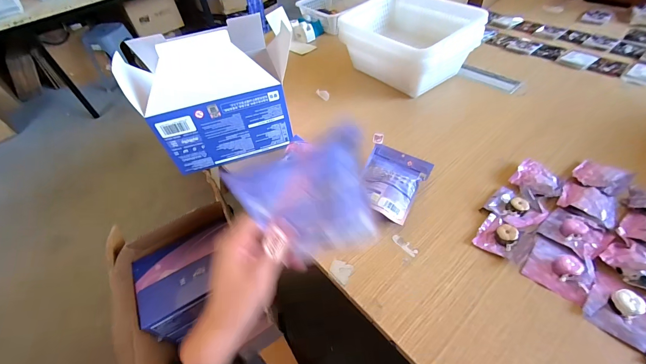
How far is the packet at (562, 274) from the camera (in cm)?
46.3
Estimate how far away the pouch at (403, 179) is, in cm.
60.3
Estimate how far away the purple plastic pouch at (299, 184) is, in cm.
31.4
